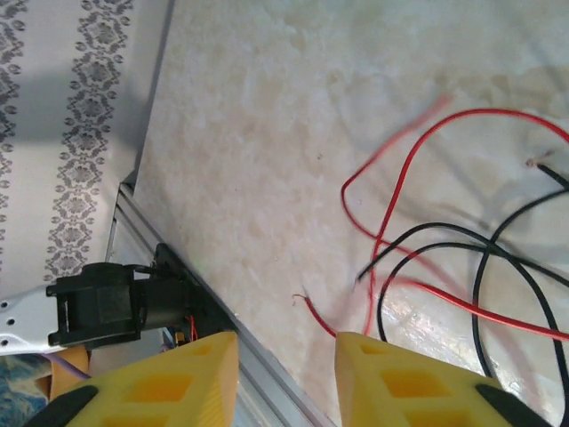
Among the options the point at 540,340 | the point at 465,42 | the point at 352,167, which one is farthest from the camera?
the point at 352,167

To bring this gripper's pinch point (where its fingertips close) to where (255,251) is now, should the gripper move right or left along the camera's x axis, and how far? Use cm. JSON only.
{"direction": "left", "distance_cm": 3.1}

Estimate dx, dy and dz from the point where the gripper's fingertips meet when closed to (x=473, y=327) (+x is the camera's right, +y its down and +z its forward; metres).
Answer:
(0.114, 0.032, 0.118)

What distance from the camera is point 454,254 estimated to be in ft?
0.729

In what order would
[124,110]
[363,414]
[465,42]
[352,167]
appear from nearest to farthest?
[363,414] < [465,42] < [352,167] < [124,110]

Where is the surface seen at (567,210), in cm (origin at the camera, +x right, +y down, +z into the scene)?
(14.9, -0.4, 18.2)

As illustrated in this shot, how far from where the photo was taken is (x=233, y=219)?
396mm

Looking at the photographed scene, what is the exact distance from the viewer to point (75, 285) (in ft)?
1.159

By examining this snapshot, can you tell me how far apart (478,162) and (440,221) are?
0.043m

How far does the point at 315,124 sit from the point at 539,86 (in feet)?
0.545

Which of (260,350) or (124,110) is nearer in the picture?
(260,350)

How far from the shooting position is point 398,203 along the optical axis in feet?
0.824

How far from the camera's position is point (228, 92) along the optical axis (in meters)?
0.413

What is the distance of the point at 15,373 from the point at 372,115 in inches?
32.14

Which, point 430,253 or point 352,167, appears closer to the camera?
point 430,253

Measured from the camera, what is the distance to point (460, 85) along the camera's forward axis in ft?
0.732

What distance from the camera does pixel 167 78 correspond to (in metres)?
0.533

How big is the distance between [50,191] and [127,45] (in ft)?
0.921

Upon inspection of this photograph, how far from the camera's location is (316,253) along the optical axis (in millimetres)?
306

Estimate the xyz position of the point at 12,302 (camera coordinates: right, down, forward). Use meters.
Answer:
(-0.258, 0.081, 0.328)

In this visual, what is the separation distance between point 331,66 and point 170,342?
0.422m

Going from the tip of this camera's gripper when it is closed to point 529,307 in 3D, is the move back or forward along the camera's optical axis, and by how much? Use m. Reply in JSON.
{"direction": "forward", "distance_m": 0.099}

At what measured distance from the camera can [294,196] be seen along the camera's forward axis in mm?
328

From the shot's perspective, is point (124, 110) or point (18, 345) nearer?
point (18, 345)

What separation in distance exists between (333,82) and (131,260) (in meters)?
0.484

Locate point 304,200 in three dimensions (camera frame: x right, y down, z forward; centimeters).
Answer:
(1.8, -1.5, 31.8)

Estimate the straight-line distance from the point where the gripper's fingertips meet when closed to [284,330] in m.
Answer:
0.248
